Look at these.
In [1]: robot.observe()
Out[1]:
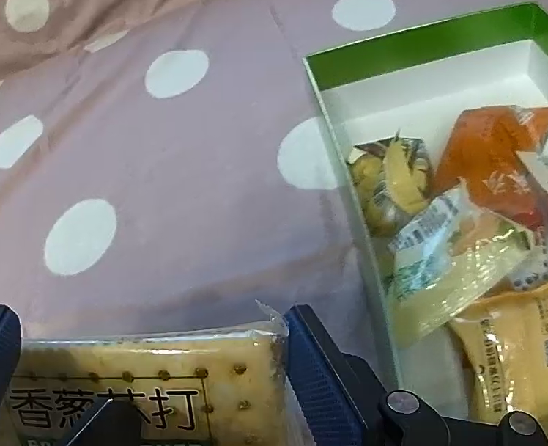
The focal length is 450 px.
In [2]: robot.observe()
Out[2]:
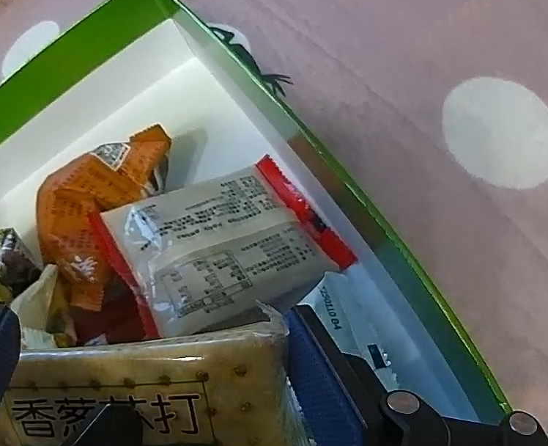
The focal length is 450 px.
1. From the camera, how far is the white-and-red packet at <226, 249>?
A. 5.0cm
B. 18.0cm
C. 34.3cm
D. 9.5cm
B
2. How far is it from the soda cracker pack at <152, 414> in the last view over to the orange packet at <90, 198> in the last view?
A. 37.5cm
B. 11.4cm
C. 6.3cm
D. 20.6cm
B
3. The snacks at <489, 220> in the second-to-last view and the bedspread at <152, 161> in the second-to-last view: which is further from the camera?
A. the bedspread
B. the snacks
A
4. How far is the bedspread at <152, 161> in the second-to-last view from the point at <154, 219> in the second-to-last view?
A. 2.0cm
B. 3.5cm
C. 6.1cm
C
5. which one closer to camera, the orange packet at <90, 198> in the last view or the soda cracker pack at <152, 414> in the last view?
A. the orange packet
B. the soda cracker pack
B
